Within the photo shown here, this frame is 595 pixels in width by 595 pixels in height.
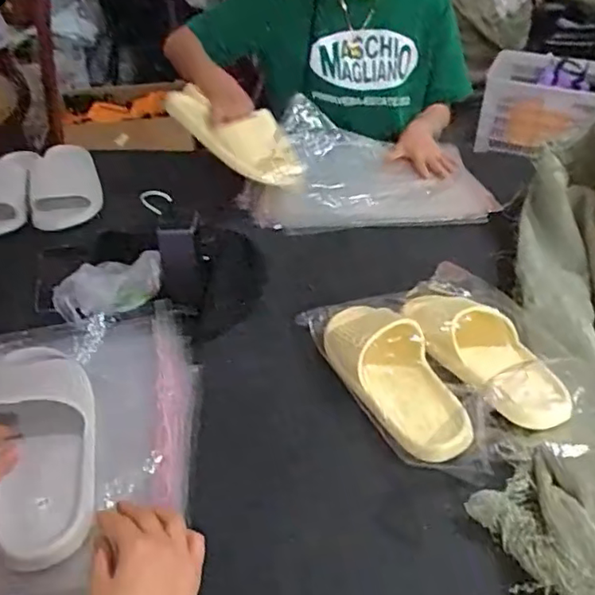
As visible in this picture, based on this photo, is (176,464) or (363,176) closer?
(176,464)

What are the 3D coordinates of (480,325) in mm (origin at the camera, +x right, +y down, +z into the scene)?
(220, 34, 724)

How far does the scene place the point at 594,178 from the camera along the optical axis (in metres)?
0.985

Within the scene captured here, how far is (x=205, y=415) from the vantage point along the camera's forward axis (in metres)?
0.699

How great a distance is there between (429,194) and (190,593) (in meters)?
0.751

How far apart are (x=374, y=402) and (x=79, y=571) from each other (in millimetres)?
332

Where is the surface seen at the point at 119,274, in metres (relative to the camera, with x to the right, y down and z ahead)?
(-0.229, -0.030, 0.779)

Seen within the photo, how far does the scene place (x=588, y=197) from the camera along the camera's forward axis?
36.32 inches

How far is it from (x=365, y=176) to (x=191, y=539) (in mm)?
683

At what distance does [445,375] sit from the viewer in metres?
0.695

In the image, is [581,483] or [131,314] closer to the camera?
[581,483]

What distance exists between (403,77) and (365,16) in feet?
0.489

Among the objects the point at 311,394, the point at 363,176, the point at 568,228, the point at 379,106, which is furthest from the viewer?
the point at 379,106

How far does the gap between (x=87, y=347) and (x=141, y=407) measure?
115 millimetres

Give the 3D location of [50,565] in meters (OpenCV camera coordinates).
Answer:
(-0.215, 0.234, 0.525)

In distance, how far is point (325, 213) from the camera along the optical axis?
3.287 ft

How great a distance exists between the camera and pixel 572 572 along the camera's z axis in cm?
49.6

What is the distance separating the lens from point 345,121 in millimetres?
1318

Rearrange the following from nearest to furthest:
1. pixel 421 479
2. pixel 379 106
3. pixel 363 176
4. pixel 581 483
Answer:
pixel 581 483 → pixel 421 479 → pixel 363 176 → pixel 379 106

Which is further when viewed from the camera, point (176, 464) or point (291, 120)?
point (291, 120)

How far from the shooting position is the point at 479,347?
742mm

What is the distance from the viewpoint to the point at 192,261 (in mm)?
781

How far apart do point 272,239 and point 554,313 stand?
1.506 feet
